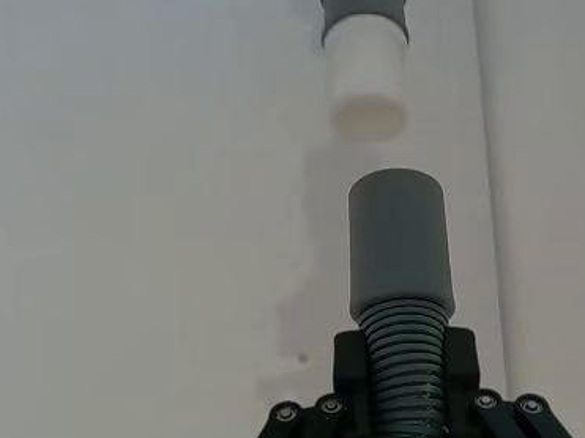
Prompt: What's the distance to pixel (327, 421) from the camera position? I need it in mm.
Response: 144 mm

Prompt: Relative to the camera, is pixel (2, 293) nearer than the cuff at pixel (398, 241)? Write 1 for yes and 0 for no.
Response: 0

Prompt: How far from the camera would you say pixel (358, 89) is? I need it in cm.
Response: 18.4 cm

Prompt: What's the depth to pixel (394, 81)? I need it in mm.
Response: 188 mm

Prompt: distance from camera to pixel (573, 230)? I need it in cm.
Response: 39.8 cm

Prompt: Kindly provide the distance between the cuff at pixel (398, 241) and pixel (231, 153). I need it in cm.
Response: 23.1 cm

